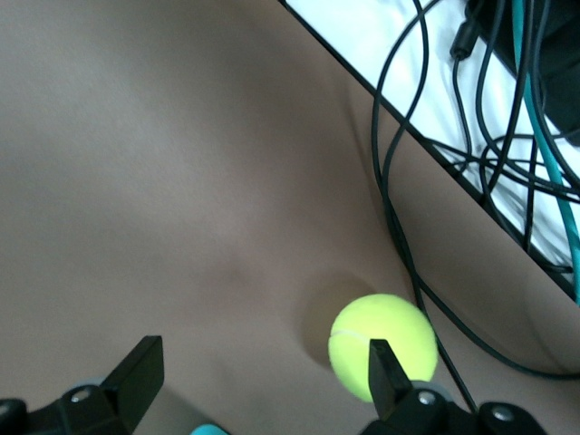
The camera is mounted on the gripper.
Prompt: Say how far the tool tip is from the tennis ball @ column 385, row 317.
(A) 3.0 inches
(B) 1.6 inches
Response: (A) 3.0 inches

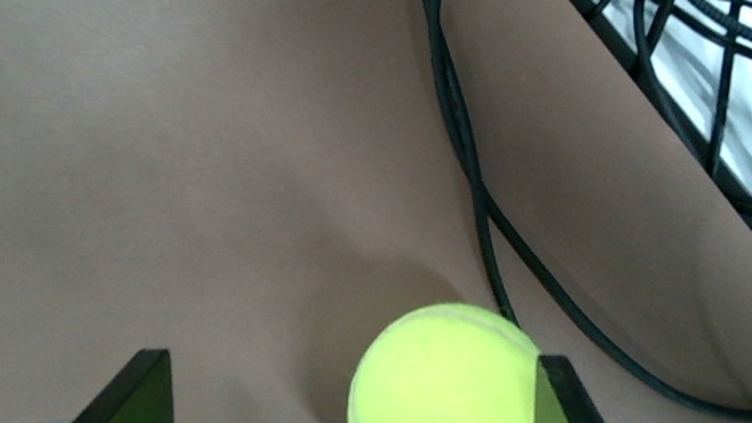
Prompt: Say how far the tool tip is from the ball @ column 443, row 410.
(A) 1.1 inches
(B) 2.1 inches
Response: (A) 1.1 inches

